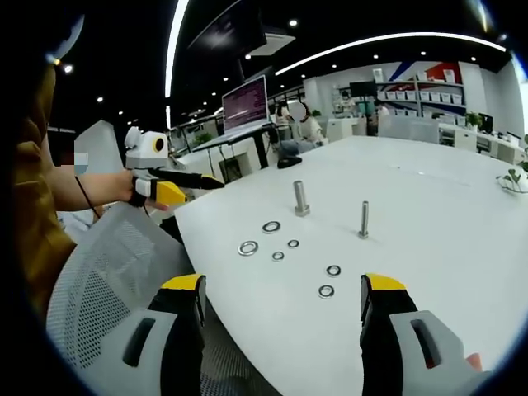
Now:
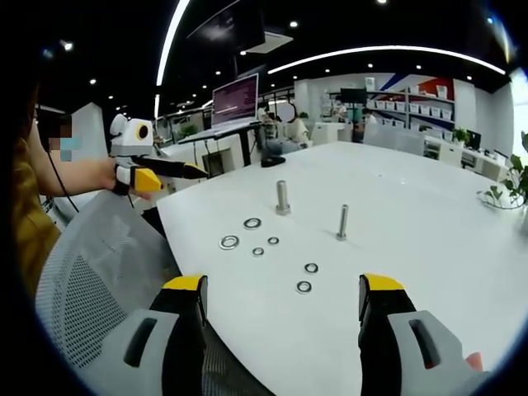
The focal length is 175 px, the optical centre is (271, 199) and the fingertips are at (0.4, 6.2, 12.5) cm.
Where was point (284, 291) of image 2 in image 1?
[304, 296]
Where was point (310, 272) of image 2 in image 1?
[332, 275]
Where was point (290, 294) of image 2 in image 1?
[311, 299]
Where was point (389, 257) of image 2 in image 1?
[413, 253]
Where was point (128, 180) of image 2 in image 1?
[148, 192]
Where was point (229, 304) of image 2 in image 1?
[248, 312]
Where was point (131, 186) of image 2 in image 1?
[151, 198]
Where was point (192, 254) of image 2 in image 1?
[211, 262]
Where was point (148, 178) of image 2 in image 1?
[171, 191]
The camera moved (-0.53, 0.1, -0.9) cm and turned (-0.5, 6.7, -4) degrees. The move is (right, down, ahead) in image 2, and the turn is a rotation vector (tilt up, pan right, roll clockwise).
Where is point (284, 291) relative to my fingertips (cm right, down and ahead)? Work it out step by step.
Match in image 1: (304, 296)
Lens distortion: too large to triangulate
Estimated depth ≈ 19.2 cm
Right of the camera ≈ 1.6 cm
Down from the camera ≈ 11.2 cm
From the fingertips = (right, down, depth) − fingertips = (1.6, 11.2, 19.2) − (0.4, 6.2, 12.5) = (1.2, 5.0, 6.7) cm
Between the fingers? no
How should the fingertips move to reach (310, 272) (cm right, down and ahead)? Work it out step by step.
Match in image 1: (332, 275)
Lens distortion: too large to triangulate
Estimated depth ≈ 21.5 cm
Right of the camera ≈ 5.2 cm
Down from the camera ≈ 9.8 cm
From the fingertips = (right, down, depth) − fingertips = (5.2, 9.8, 21.5) − (0.4, 6.2, 12.5) = (4.8, 3.6, 9.0) cm
Between the fingers? no
